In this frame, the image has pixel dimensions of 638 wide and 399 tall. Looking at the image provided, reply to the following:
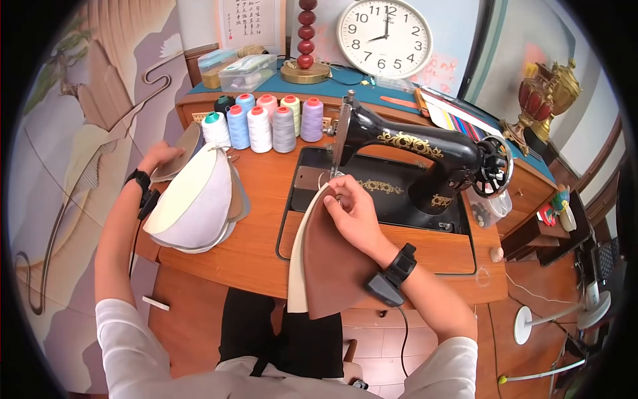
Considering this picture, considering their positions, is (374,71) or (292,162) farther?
(374,71)

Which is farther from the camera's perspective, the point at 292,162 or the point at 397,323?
the point at 397,323

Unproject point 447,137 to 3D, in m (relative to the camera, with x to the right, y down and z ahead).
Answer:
(0.216, -0.122, 0.284)

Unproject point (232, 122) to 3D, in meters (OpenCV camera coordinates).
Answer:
(-0.200, -0.195, 0.398)

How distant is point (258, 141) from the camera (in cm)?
42.6

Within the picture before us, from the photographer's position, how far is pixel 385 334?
3.345 ft

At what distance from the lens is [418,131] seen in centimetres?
29.0

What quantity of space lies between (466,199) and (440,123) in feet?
0.69

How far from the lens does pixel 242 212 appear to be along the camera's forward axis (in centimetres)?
36.1

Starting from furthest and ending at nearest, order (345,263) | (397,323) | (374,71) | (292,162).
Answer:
(397,323) → (374,71) → (292,162) → (345,263)

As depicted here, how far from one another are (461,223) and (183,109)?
0.87 m

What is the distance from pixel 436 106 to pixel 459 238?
1.181 feet

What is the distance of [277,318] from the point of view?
1.599ft

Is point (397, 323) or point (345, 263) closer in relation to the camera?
point (345, 263)

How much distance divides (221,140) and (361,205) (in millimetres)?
359

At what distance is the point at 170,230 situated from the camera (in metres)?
0.28

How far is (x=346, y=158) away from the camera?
0.35 metres

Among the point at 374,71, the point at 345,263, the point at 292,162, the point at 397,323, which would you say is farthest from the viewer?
the point at 397,323

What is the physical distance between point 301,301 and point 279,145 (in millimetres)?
330

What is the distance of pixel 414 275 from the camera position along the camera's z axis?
0.28 meters

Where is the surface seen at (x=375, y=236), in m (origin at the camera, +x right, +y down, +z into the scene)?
(0.082, 0.042, 0.303)

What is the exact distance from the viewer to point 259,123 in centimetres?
39.6

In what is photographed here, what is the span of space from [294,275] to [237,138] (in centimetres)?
33.5
